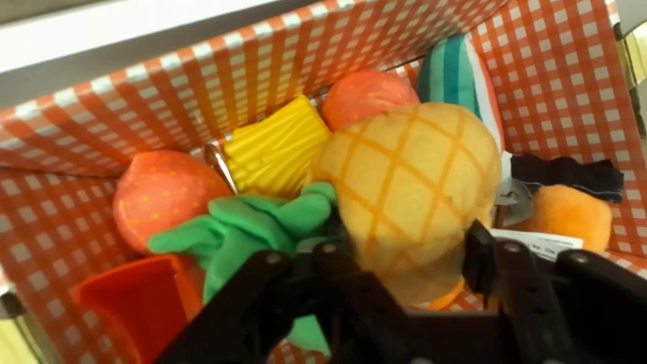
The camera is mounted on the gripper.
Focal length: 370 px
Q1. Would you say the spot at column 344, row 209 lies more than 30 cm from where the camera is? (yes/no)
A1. no

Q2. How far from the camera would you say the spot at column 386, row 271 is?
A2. The camera's distance to the spot at column 386, row 271 comes out to 13.7 cm.

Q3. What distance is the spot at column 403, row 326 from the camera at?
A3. From where the picture was taken, the spot at column 403, row 326 is about 8.1 cm away.

